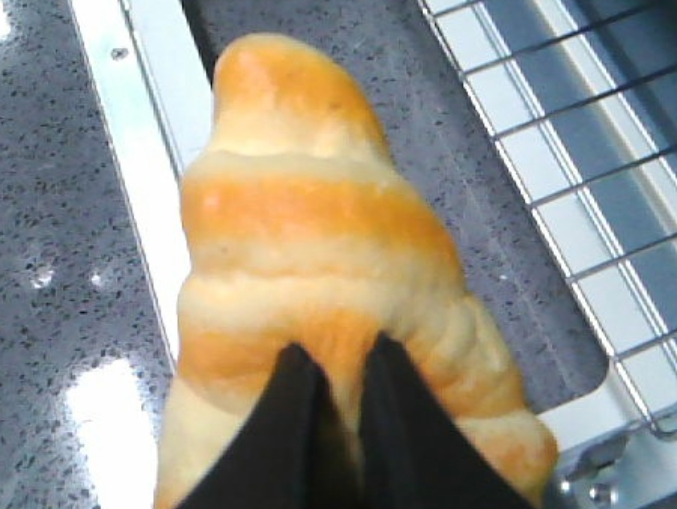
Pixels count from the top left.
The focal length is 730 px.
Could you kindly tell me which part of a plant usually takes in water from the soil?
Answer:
The roots usually take in water from the soil.
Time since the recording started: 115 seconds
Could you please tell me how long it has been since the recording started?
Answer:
It has been 115 seconds since the recording started.
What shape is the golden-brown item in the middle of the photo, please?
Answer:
Tapered, ridged crescent roll shape
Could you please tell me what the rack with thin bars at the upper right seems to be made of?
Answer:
The rack seems to be made of shiny metal wire.
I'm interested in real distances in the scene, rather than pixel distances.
Based on this photo, what's the distance between the spot at pixel column 306, row 220 and the spot at pixel column 83, row 42?
Answer:
Approximately 19.2 cm.
So how far is the bread seen at column 312, row 247 from the spot at pixel column 566, row 262?
Answer:
Approximately 13.6 cm.
What's nearer the camera in this picture, the spot at pixel column 83, row 42 or the bread seen at column 312, row 247?
Answer:
The bread seen at column 312, row 247.
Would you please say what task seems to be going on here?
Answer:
Picking up a piece of bread
I want to know how far the spot at pixel column 599, row 435 is from the camera.
Answer:
Approximately 22.0 cm.
